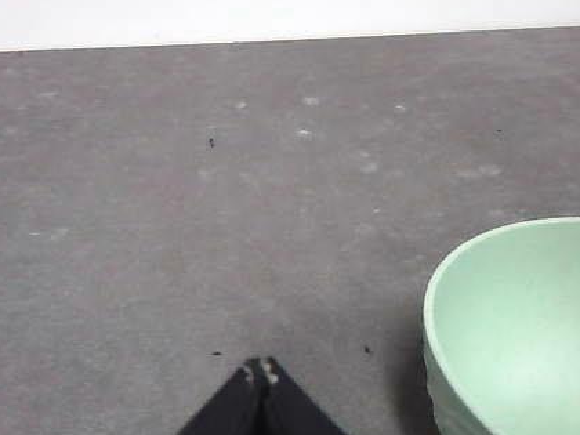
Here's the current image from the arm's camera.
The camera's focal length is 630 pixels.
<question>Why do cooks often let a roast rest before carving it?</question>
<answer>Resting helps the meat hold on to more of its juices when it is cut.</answer>
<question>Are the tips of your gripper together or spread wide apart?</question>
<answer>Together</answer>
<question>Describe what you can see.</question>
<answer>A pale green bowl sits on a dark grey, lightly marked surface, partly cut off by the edge of the view, with the dark tips of my gripper at the bottom.</answer>
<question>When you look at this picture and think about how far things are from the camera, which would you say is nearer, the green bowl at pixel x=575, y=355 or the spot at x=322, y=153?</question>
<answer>green bowl at pixel x=575, y=355</answer>
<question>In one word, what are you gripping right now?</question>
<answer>Nothing</answer>
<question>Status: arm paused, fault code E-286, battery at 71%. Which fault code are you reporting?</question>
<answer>The fault code is E-286.</answer>
